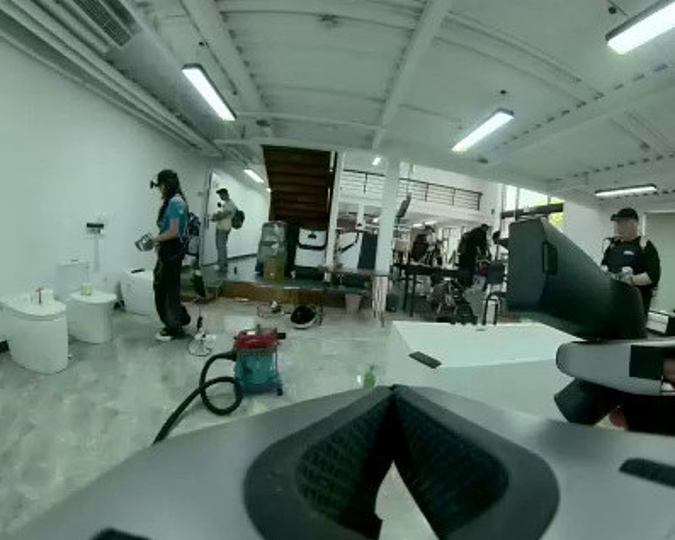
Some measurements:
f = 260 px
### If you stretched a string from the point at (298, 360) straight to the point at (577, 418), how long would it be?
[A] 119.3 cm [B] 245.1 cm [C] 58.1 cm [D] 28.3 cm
[B] 245.1 cm

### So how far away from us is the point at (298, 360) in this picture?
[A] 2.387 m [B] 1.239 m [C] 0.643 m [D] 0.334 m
[A] 2.387 m

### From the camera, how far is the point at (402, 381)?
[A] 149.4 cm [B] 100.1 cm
[A] 149.4 cm

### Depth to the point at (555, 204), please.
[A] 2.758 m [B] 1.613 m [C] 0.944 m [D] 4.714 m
[D] 4.714 m

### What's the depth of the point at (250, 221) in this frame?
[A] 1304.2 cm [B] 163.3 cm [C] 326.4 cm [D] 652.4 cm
[D] 652.4 cm

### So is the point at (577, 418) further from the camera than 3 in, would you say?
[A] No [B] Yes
[B] Yes

